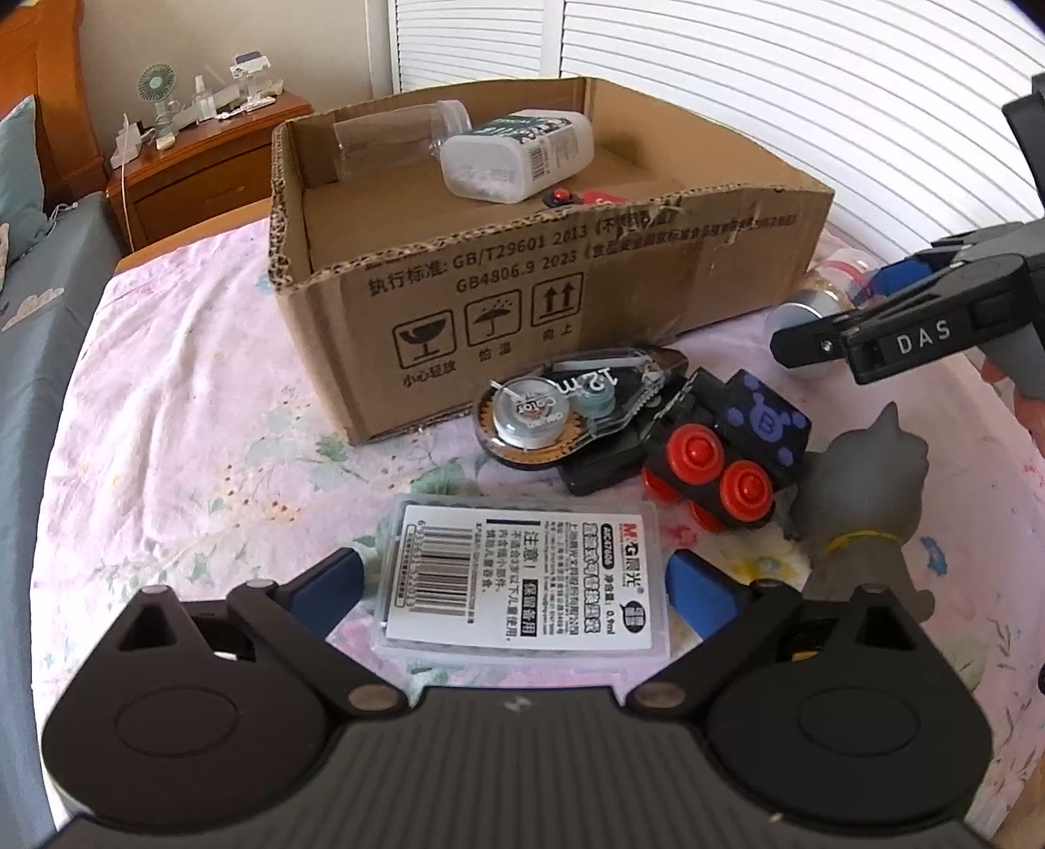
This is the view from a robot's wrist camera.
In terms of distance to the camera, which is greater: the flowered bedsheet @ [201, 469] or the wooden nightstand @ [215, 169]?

wooden nightstand

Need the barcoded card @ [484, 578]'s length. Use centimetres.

7.7

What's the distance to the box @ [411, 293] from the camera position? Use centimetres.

13.6

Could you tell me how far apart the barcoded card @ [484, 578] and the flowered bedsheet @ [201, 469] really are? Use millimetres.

128

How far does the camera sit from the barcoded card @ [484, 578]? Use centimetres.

14.3

